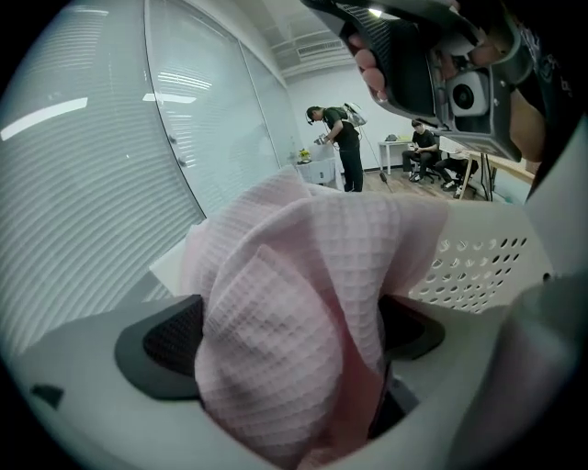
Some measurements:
(1) From the spot at <228, 117>, how far is the spot at <289, 129> (m)? Just the number.
Solution: 1.80
(2) From this vantage point, how far off is the spot at <289, 129> (m)? Just the number.
Solution: 2.04
(3) Depth to the spot at <379, 181>, please. I need it in m. Just the number.
Solution: 2.47
(4) What is the true 3D distance from the spot at <256, 176> to the spot at <217, 163> (m)? Just the number.
Solution: 0.38
(5) If you stretched a string from the spot at <379, 181> straight to the spot at <380, 166>, how long would it be (m)? Just the number.
Solution: 0.88
(6) depth of the spot at <256, 176>
I need it in m. Just the number.
Solution: 0.94
(7) Is the spot at <217, 163> in front of the spot at <380, 166>, as seen from the camera? (Y/N)
Solution: Y
